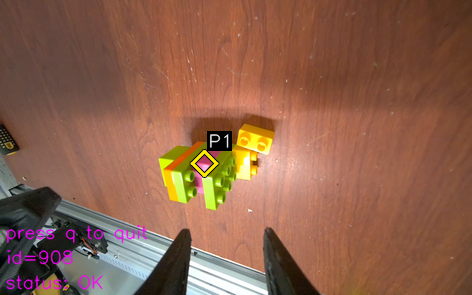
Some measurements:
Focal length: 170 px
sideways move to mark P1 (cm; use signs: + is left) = 2.3
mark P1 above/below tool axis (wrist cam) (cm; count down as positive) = -0.4
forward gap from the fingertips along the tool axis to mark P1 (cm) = 6.7
